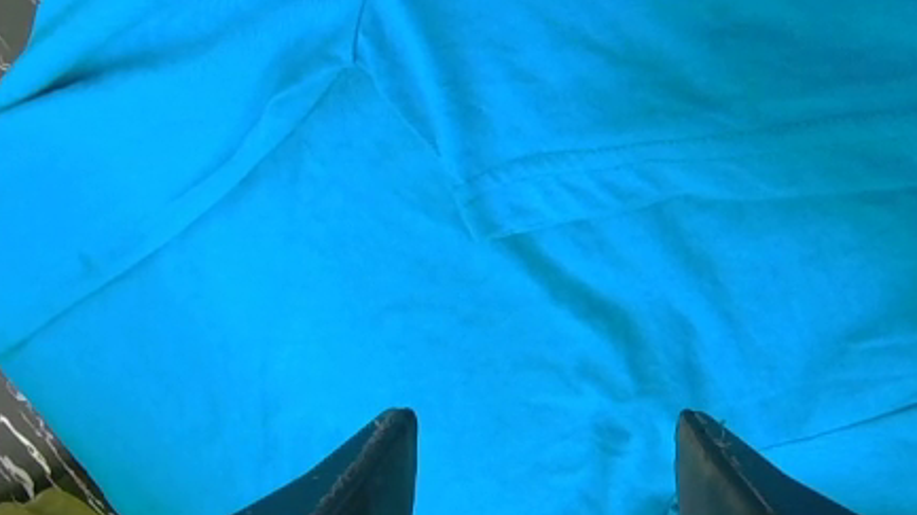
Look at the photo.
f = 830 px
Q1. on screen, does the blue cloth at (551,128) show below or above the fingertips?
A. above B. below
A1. A

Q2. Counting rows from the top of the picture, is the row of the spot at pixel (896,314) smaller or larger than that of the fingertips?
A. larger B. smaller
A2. B

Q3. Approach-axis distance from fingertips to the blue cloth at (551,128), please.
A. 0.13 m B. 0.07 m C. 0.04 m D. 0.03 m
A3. A

